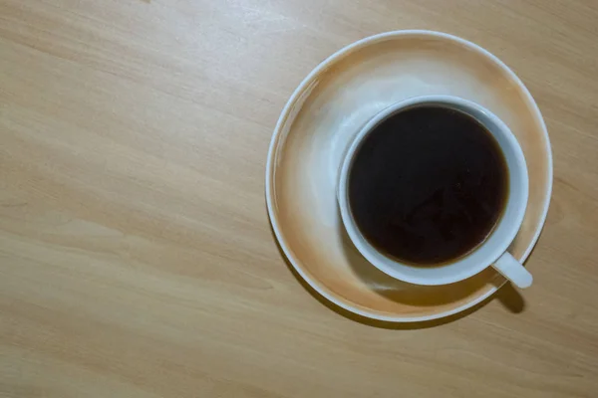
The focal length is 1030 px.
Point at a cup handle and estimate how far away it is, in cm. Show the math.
Position in the image: (513, 271)
Endpoints: (498, 258), (530, 285)
Size in pixels = sqrt((530 - 498)**2 + (285 - 258)**2) = 42 px
True size ~ 1.9 cm
Depth = focal length * true size / size in pixels = 1030 * 1.9 / 42 = 46.6 cm
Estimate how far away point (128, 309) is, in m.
0.549
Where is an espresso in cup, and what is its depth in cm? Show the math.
Position in the image: (428, 185)
Endpoints: (372, 245), (483, 125)
Size in pixels = sqrt((483 - 372)**2 + (245 - 125)**2) = 163 px
True size ~ 7.7 cm
Depth = focal length * true size / size in pixels = 1030 * 7.7 / 163 = 48.7 cm
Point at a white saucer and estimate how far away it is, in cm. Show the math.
Position in the image: (332, 136)
Endpoints: (316, 290), (461, 39)
Size in pixels = sqrt((461 - 316)**2 + (290 - 39)**2) = 290 px
True size ~ 14.3 cm
Depth = focal length * true size / size in pixels = 1030 * 14.3 / 290 = 50.8 cm
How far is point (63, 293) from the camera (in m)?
0.548
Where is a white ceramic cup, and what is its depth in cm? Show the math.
Position in the image: (495, 237)
Endpoints: (388, 107), (519, 287)
Size in pixels = sqrt((519 - 388)**2 + (287 - 107)**2) = 223 px
True size ~ 10.3 cm
Depth = focal length * true size / size in pixels = 1030 * 10.3 / 223 = 47.6 cm
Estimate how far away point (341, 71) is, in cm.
50.4
